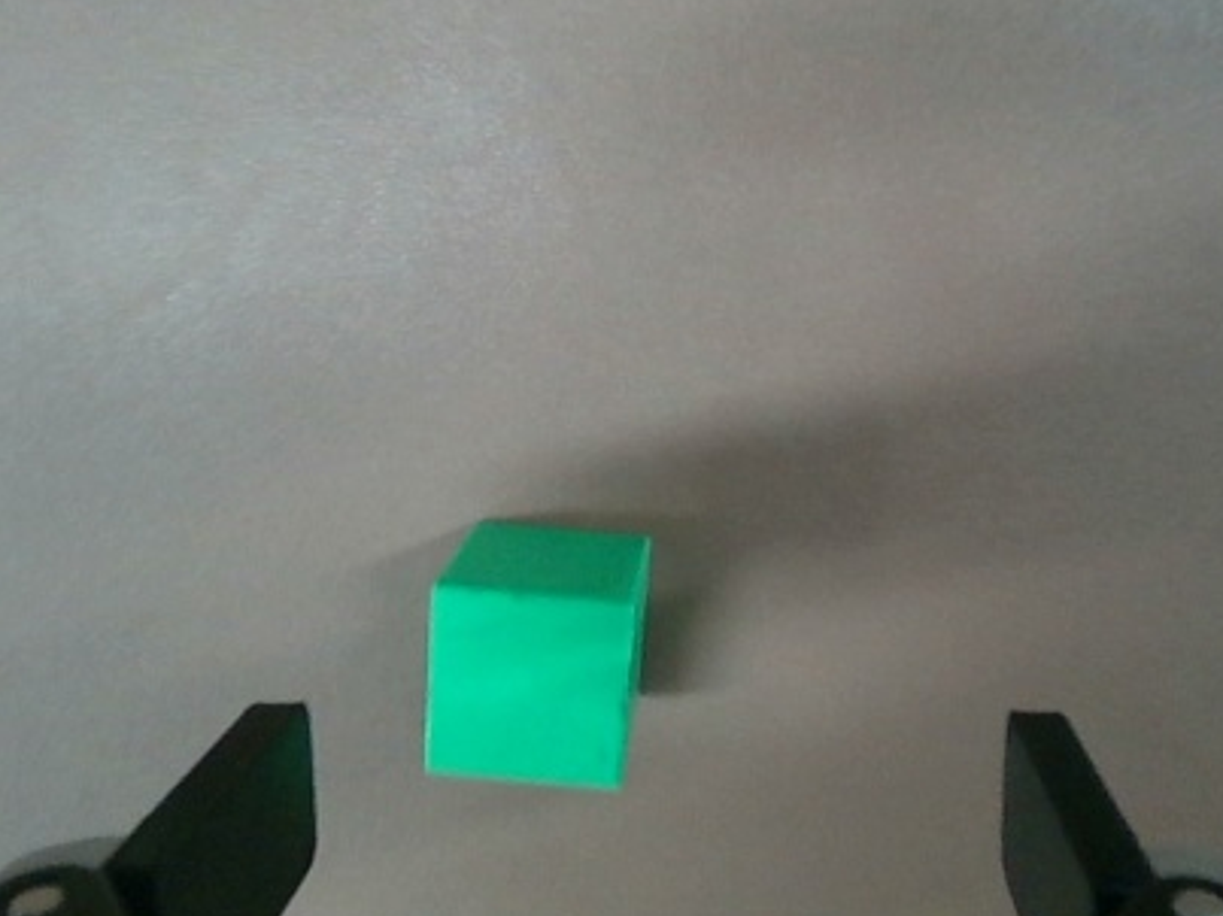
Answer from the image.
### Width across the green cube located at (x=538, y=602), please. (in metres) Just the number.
0.037

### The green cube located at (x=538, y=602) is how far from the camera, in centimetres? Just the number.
20.4

